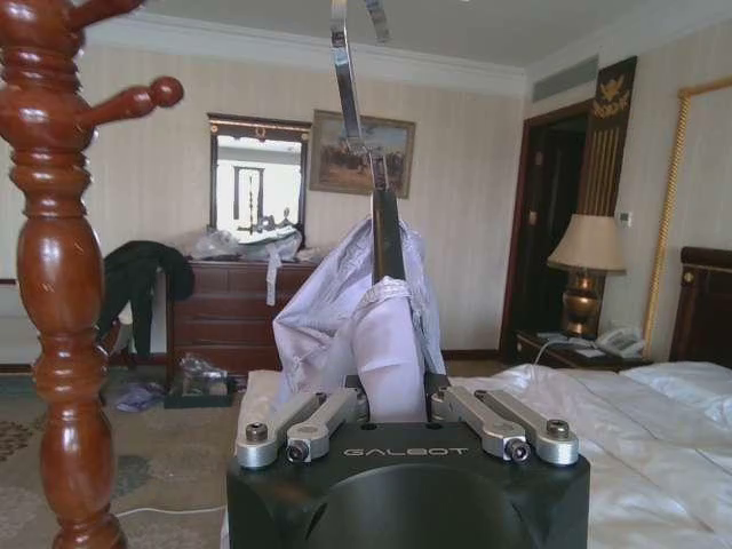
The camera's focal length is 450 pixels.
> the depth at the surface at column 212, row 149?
It's roughly 331.2 cm from the lens.
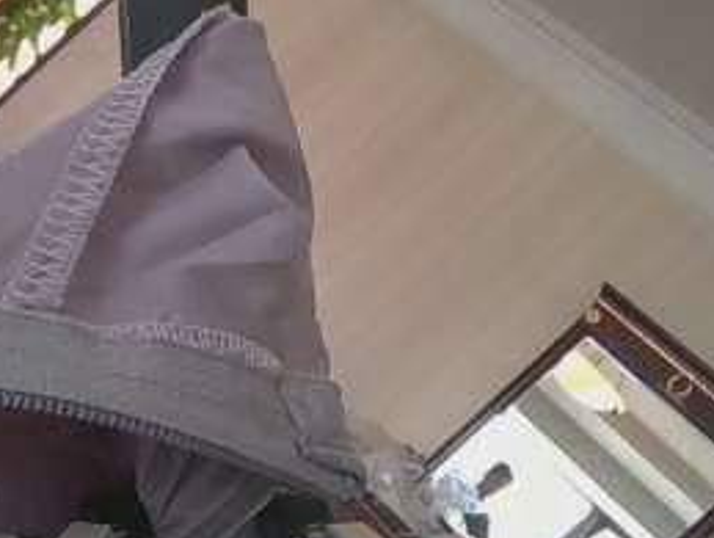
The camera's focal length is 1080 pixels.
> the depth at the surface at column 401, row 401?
It's roughly 375.6 cm from the lens.
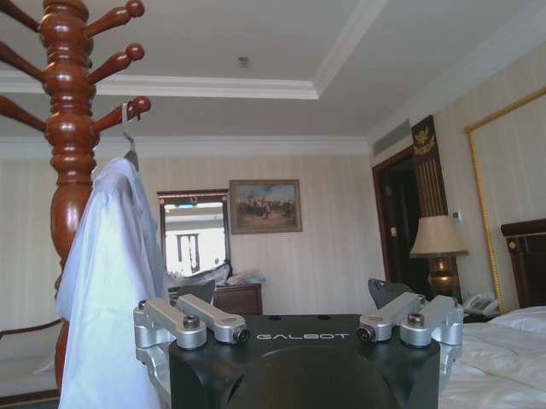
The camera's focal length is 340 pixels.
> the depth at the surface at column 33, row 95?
It's roughly 263.2 cm from the lens.
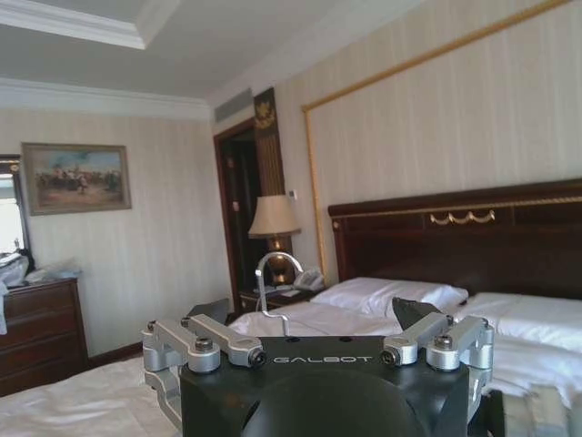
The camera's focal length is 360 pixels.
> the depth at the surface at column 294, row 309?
It's roughly 198.4 cm from the lens.
